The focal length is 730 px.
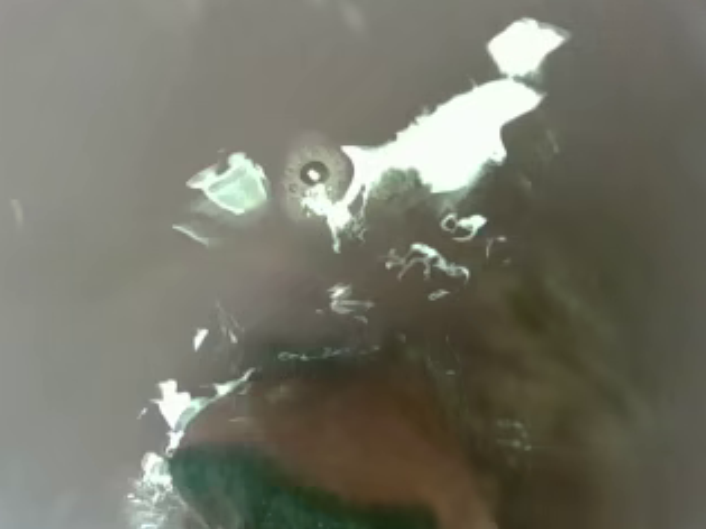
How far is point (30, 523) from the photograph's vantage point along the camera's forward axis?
0.367ft

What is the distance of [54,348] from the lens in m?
0.111

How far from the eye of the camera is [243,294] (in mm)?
108

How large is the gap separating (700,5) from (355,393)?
0.070 meters

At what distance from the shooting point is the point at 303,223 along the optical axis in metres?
0.106

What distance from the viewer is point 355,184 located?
10.6 cm

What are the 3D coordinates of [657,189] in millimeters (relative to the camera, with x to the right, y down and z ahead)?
(42, -10, 103)

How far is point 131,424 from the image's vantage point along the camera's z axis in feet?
0.361

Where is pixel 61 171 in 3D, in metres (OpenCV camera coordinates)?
(-0.045, -0.014, 0.111)

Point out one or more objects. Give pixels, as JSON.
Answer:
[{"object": "green sponge", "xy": [317, 505]}]

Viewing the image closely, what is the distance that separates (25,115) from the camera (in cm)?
11.1

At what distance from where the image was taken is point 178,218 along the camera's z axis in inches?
4.30

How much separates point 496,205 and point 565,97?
0.018 metres

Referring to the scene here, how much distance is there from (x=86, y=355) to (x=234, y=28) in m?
0.055
